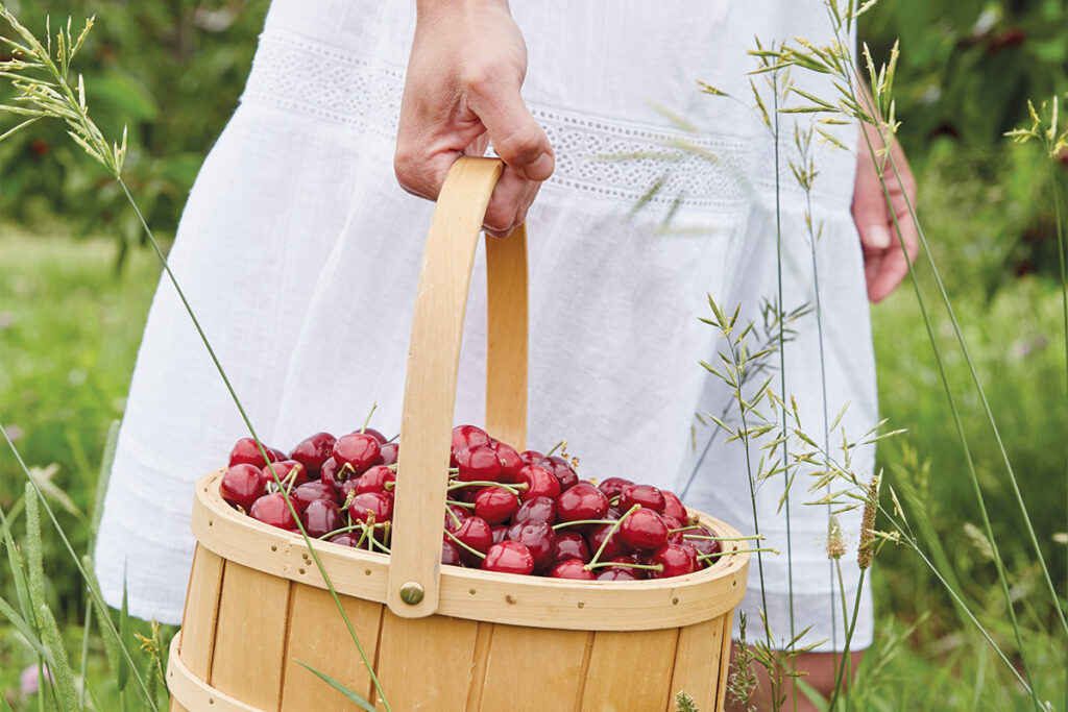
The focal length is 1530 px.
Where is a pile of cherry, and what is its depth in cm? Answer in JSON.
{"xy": [481, 506], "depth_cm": 84.8}
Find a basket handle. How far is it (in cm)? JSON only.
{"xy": [445, 365], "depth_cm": 77.4}
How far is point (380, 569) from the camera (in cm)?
77.0
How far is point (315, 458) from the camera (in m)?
0.907
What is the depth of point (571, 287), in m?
1.076
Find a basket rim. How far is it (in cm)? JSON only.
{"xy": [478, 583], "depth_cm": 76.3}
